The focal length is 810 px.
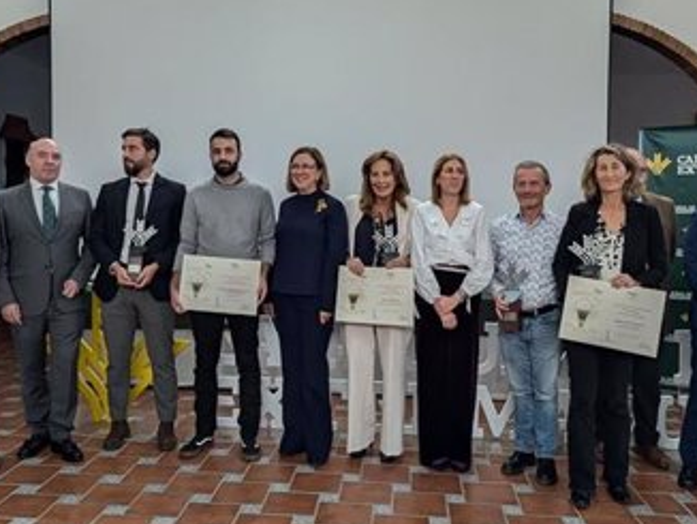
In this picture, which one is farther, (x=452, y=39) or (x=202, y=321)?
(x=452, y=39)

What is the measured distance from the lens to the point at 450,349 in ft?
12.3

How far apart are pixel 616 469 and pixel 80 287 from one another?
2568 mm

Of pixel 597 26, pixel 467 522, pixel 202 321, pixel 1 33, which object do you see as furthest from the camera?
pixel 1 33

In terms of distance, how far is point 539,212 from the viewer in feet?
12.1

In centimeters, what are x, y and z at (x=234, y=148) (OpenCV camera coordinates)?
(-55, -55, 386)

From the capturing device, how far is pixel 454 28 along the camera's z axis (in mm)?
6000

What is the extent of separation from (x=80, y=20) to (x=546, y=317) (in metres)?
4.34

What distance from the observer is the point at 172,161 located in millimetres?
6173

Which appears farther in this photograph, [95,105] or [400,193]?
[95,105]

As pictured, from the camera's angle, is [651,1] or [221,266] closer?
[221,266]

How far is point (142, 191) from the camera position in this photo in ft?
13.0

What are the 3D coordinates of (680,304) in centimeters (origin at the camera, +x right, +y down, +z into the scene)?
(204, 26, 503)

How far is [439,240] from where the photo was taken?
3.68 meters

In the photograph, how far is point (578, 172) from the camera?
6.05 m

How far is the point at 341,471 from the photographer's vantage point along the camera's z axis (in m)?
3.88

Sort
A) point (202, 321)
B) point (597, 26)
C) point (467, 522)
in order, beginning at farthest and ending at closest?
1. point (597, 26)
2. point (202, 321)
3. point (467, 522)

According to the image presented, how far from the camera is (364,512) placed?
3373 mm

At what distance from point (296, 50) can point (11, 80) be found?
557cm

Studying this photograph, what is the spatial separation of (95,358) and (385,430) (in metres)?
1.99

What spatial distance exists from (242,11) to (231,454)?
11.4 ft

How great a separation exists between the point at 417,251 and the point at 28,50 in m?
7.98

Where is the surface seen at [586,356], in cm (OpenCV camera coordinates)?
(99, 39, 339)
